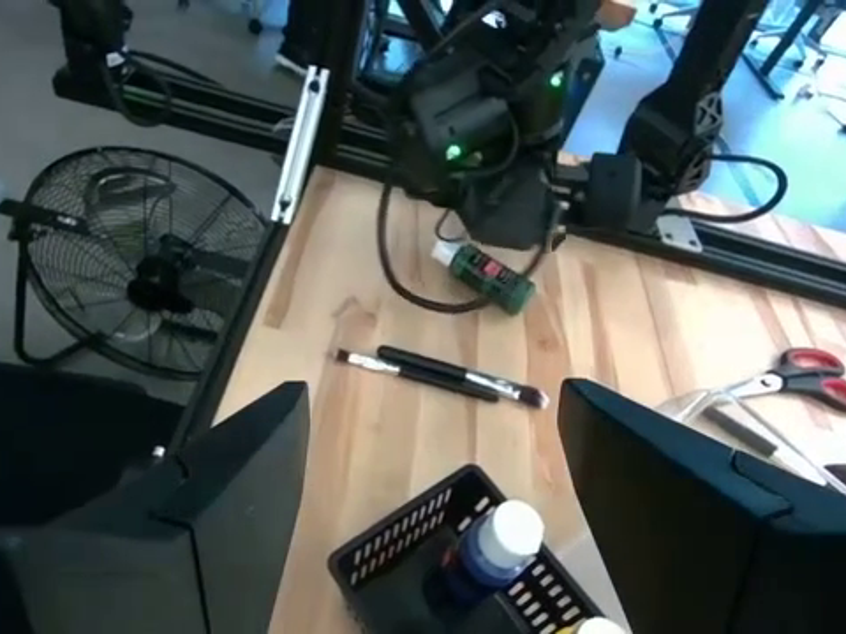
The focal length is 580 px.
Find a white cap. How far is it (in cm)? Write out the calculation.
Position in the image: (512, 534)
Edges: (493, 562), (529, 508)
Span in pixels = √((529 − 493)² + (562 − 508)²) = 65 px
True span ≈ 3.2 cm
Distance from the camera = focal length × true span ÷ span in pixels = 580 × 3.2 ÷ 65 = 28.6 cm
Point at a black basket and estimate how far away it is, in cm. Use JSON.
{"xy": [383, 564], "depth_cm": 34.0}
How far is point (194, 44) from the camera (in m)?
2.45
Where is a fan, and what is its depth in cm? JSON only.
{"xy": [136, 266], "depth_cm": 113.3}
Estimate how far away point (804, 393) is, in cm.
55.6
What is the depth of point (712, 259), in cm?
65.2
